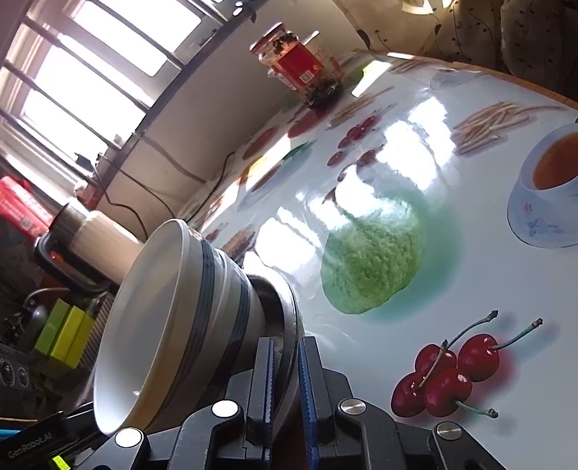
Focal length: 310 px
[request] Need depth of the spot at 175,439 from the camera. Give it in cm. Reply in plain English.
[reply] From the viewpoint of this photo, the spot at 175,439 is 6.2 cm away.
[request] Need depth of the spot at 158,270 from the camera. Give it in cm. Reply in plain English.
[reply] From the viewpoint of this photo, the spot at 158,270 is 17.4 cm away.
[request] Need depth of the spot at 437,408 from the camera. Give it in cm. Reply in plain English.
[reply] From the viewpoint of this photo, the spot at 437,408 is 9.4 cm away.
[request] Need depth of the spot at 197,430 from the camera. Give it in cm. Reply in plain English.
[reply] From the viewpoint of this photo, the spot at 197,430 is 6.3 cm away.
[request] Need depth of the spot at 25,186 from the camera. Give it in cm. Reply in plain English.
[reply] From the viewpoint of this photo, the spot at 25,186 is 69.4 cm away.
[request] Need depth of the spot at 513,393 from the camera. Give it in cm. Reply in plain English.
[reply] From the viewpoint of this photo, the spot at 513,393 is 7.6 cm away.
